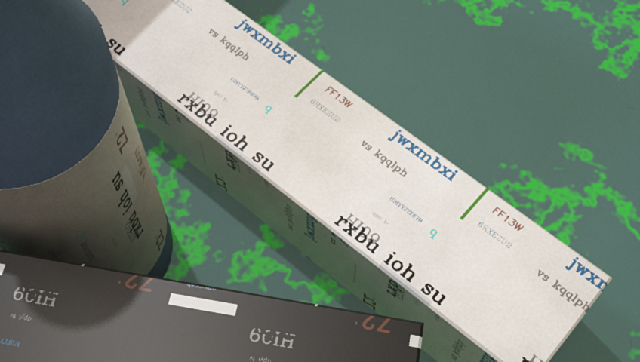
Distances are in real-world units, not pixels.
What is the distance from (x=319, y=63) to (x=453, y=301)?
0.126m

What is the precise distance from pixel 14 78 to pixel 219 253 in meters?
0.134

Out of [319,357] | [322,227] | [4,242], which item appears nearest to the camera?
[319,357]

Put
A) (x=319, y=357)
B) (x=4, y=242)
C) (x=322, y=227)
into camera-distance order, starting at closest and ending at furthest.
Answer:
(x=319, y=357) < (x=4, y=242) < (x=322, y=227)

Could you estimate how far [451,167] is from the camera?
0.288 m

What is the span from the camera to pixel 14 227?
9.38 inches

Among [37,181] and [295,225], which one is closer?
[37,181]

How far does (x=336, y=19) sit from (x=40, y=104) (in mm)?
184

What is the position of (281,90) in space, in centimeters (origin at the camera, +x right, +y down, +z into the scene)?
(-1.3, -3.1, 30.2)

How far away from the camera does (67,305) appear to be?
0.223 meters

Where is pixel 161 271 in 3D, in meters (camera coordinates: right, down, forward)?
(-0.054, 0.031, 0.308)

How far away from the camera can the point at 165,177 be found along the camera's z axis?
1.082ft

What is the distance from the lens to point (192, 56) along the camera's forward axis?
30.8cm

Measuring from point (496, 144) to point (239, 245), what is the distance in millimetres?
103

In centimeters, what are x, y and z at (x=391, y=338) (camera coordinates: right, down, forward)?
(1.7, 3.9, 22.0)

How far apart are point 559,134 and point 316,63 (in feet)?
0.319

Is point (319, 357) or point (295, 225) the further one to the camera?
point (295, 225)

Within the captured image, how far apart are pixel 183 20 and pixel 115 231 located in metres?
0.091

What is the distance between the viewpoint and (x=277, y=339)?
0.720 feet

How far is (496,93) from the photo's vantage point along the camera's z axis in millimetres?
348

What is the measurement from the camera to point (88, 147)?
22.1 cm

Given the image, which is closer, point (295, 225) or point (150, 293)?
point (150, 293)

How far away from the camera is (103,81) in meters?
0.216
